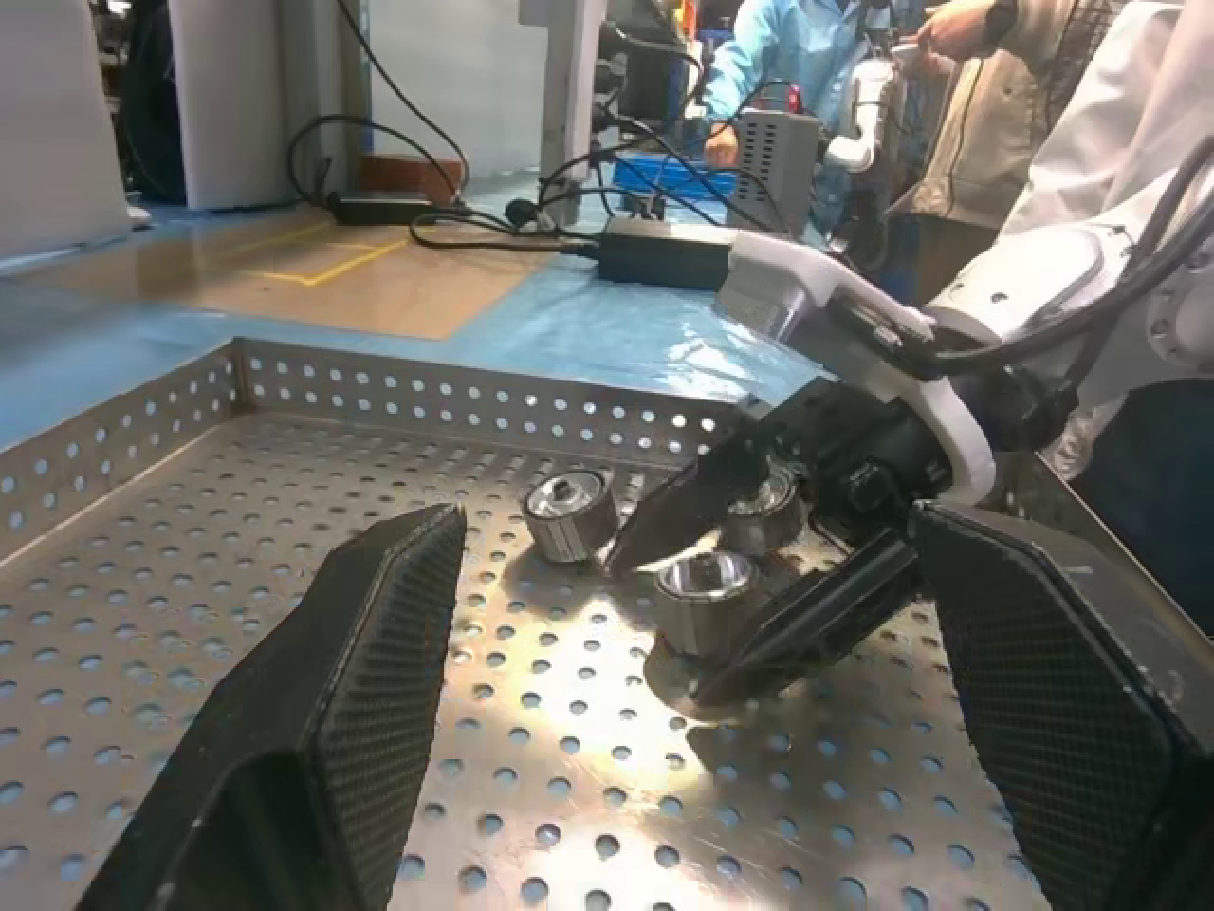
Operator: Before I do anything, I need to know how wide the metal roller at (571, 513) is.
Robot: 1.3 inches
